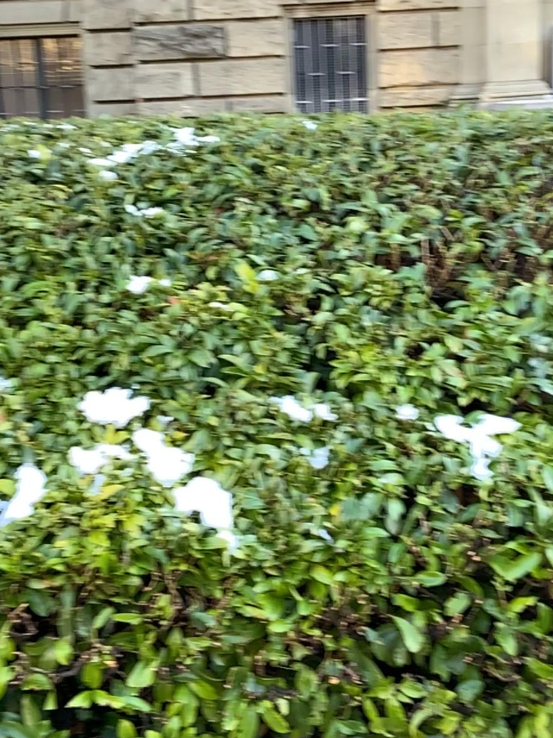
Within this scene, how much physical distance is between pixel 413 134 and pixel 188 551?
1737 mm

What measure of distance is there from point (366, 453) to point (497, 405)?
1.12ft

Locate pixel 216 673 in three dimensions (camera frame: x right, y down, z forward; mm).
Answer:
(-123, 631, 2117)

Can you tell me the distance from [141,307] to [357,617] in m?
0.94

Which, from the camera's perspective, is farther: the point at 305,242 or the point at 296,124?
the point at 296,124

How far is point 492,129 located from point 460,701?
1.86m

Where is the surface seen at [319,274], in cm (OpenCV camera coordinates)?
(12, -25, 263)

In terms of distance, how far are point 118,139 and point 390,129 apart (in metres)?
0.92

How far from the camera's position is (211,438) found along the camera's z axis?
7.40ft

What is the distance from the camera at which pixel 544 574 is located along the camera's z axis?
203 centimetres

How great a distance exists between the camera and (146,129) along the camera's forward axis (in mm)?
3444

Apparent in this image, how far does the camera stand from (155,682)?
2.08m

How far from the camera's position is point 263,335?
95.5 inches

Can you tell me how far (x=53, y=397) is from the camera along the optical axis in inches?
91.8

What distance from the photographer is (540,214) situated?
2.73 metres

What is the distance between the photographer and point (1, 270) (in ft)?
8.64

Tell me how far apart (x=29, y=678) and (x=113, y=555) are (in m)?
0.32

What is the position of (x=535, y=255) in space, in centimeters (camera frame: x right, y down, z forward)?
(70, -31, 265)

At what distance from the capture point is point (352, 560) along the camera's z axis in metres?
2.06
